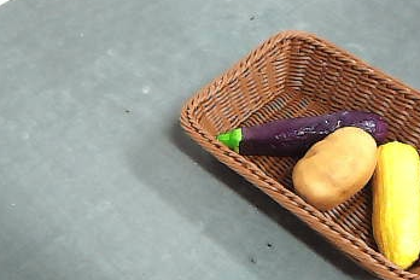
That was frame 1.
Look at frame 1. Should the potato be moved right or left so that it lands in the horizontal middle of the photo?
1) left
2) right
1
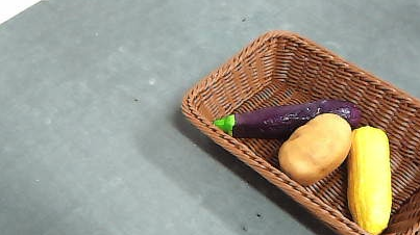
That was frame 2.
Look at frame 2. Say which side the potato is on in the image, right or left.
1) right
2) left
1
